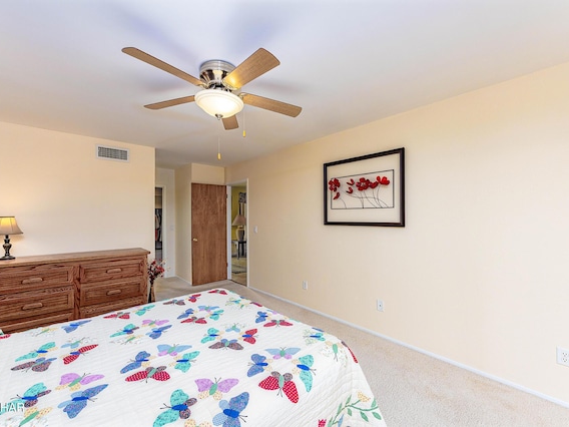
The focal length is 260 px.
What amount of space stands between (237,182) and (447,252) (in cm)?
366

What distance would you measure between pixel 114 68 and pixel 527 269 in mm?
3376

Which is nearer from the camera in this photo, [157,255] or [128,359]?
[128,359]

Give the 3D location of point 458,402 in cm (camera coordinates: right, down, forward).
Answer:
(124, 135, 193)

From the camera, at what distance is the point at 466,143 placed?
235cm

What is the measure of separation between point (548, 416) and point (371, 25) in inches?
108

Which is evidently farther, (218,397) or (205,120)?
(205,120)

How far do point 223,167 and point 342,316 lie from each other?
362cm

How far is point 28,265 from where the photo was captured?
2467mm

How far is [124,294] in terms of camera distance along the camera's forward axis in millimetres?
3029

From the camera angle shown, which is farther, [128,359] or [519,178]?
[519,178]

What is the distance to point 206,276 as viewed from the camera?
5.11 m

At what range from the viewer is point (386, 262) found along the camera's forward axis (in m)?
2.90

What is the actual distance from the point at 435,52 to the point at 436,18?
34 centimetres

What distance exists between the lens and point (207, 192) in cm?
512

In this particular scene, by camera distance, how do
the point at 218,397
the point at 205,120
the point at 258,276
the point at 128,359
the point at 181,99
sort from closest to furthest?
the point at 218,397 < the point at 128,359 < the point at 181,99 < the point at 205,120 < the point at 258,276

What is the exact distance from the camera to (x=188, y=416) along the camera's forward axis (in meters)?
0.93

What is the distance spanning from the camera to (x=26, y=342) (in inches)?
55.7

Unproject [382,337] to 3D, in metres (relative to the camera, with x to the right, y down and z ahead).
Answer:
(1.06, 1.35, 2.91)

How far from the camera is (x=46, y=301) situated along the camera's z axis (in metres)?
2.54

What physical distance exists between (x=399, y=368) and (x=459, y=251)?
116 cm

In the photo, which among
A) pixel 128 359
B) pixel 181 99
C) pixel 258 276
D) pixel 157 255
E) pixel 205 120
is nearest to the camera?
pixel 128 359

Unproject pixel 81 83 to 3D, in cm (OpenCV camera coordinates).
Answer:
(-158, -101, 197)
